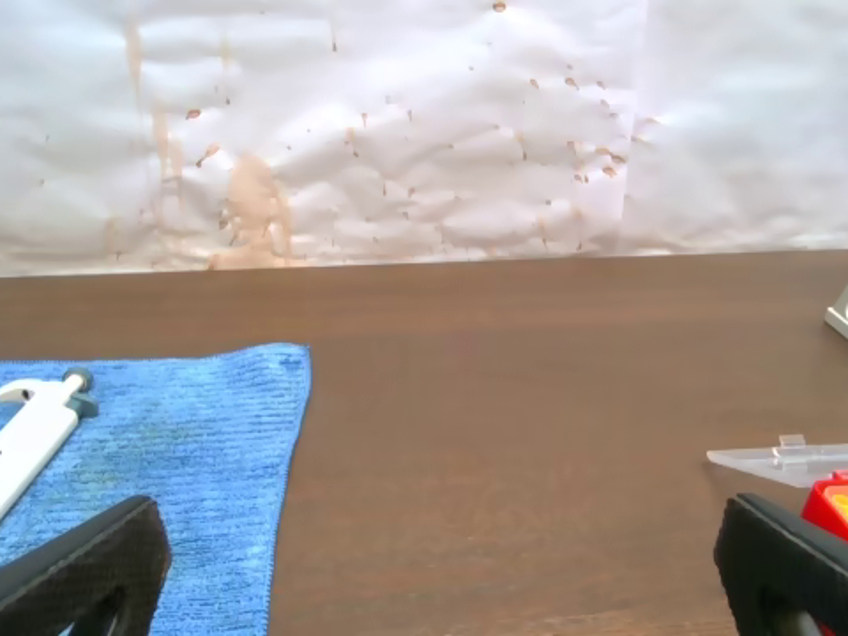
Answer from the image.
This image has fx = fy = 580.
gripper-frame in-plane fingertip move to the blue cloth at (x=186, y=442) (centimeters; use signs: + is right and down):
-16.6, 15.6
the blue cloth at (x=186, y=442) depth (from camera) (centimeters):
36.1
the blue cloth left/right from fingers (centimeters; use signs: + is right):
-16.6
